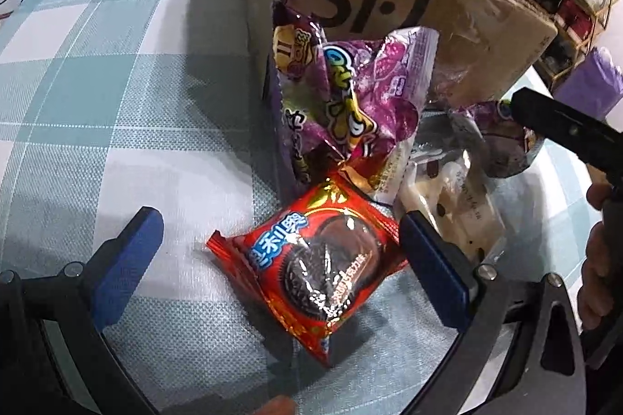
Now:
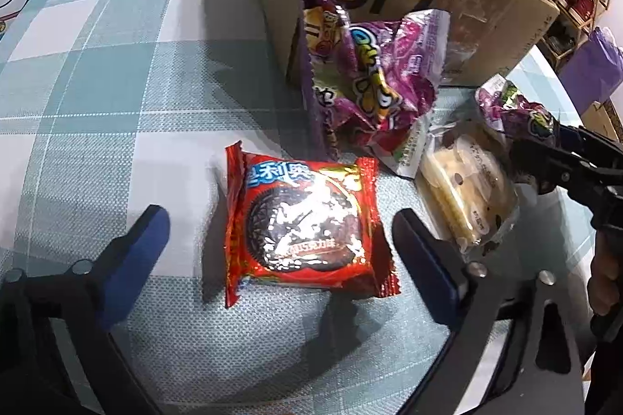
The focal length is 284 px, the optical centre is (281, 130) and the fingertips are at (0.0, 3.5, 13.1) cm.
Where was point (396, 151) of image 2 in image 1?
[372, 178]
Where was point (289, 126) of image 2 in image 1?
[261, 148]
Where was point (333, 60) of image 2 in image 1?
[304, 81]
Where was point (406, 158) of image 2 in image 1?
[384, 184]
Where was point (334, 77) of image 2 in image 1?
[305, 100]
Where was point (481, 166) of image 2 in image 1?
[466, 196]
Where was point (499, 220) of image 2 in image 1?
[482, 253]
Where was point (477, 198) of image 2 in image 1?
[460, 231]
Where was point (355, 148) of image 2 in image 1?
[326, 174]
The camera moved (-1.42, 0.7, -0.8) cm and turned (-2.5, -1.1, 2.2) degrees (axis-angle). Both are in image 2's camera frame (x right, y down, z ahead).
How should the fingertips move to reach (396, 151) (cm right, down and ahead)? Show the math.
In image 1: (372, 178)
Lens distortion: too large to triangulate
Depth ≈ 17.7 cm
Right of the camera ≈ 7.6 cm
Down from the camera ≈ 1.4 cm
From the fingertips = (right, down, depth) - fingertips = (7.6, 1.4, 17.7) - (0.0, 3.5, 13.1) = (7.6, -2.1, 4.6) cm
Is that point where the fingertips would close? no
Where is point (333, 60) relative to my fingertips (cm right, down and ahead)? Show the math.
In image 1: (304, 81)
Lens distortion: too large to triangulate
Depth ≈ 15.1 cm
Right of the camera ≈ 2.9 cm
Down from the camera ≈ -3.9 cm
From the fingertips = (right, down, depth) - fingertips = (2.9, -3.9, 15.1) - (0.0, 3.5, 13.1) = (2.9, -7.4, 2.0) cm
Is that point where the fingertips would close? no
